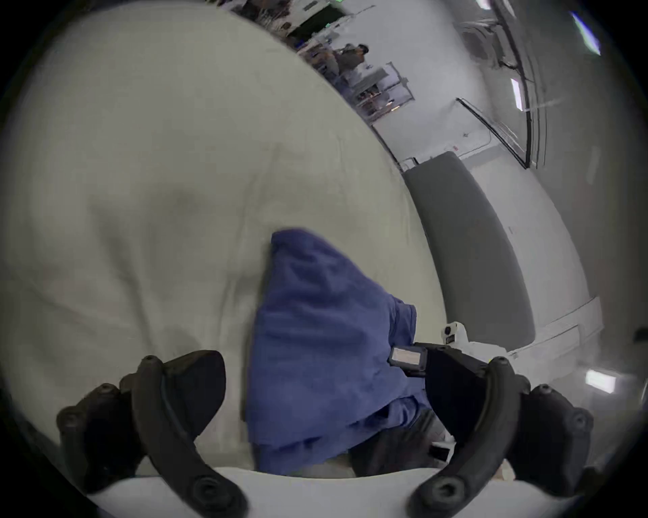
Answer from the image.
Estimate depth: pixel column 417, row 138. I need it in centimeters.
621.2 centimeters.
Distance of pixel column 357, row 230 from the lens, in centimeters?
31.0 centimeters.
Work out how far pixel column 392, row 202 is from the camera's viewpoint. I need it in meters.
0.623 meters.
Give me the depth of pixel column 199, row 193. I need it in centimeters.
12.6 centimeters.
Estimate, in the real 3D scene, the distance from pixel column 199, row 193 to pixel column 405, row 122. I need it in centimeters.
822.8 centimeters.
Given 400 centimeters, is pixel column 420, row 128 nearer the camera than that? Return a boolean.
False
